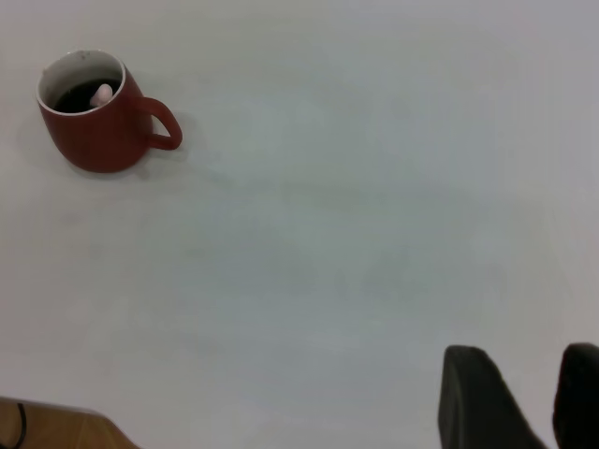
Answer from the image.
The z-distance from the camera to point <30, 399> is 46.3 cm.
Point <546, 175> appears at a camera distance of 57.8 cm.
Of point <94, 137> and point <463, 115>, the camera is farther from point <463, 115>.
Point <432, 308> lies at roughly 50.6 cm from the camera.
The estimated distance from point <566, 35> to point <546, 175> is 21.2 cm.
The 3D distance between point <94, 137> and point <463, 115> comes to 37.9 cm.
